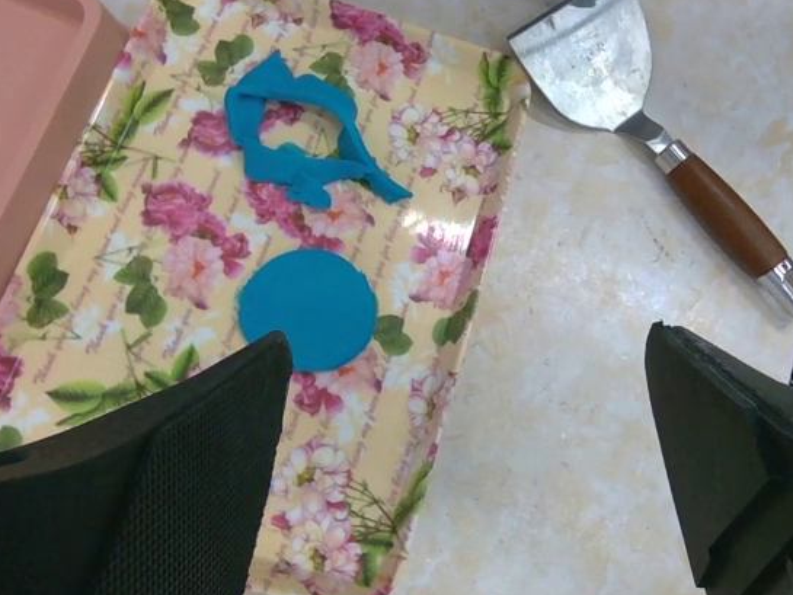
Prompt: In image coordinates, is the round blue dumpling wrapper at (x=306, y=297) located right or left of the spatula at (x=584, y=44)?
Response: Left.

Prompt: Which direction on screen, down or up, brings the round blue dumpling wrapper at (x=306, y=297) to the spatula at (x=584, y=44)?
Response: Up.

